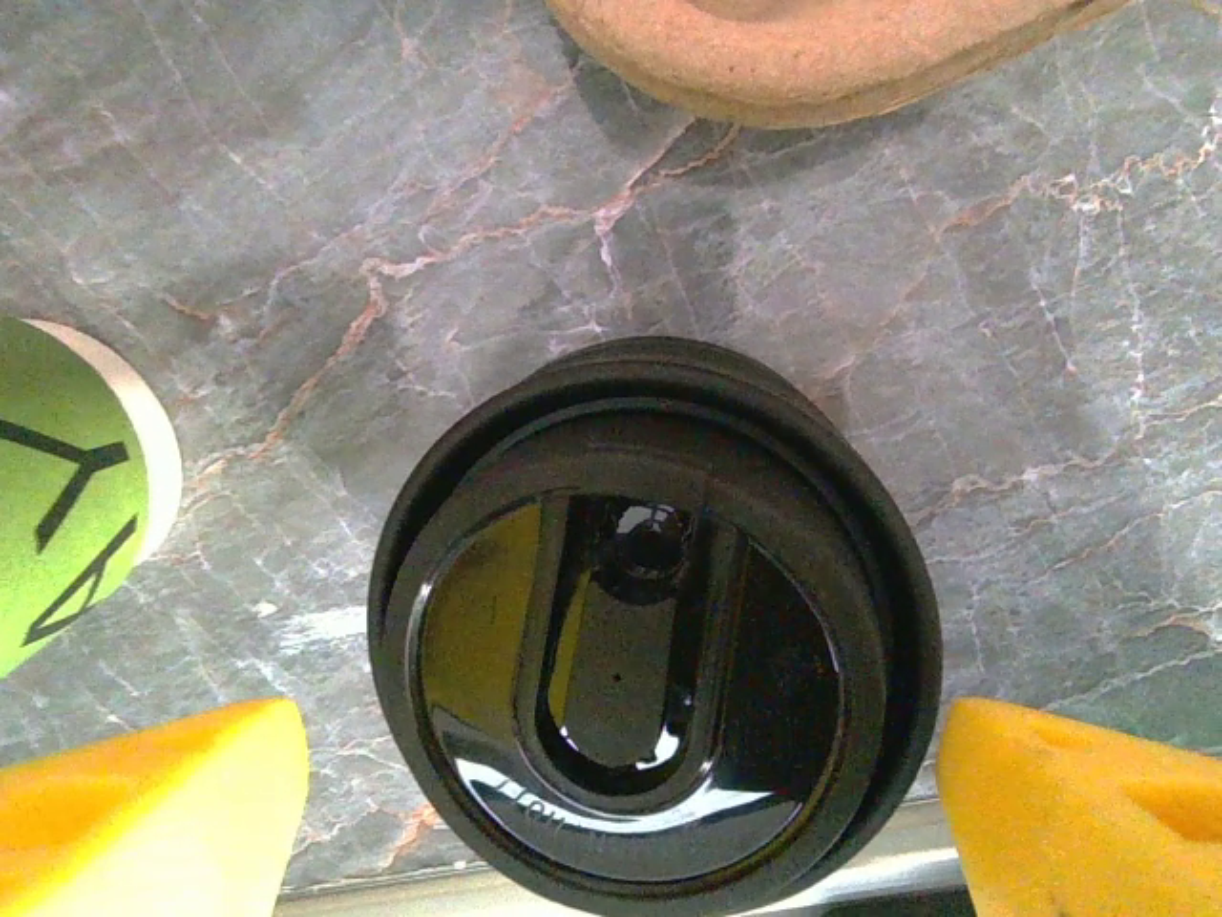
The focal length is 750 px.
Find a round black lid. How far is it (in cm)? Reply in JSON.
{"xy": [655, 619], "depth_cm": 10.2}
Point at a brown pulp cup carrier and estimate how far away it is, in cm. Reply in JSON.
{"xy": [749, 62], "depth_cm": 8.9}
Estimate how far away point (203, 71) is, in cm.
14.4
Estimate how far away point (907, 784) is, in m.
0.110
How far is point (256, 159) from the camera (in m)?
0.147
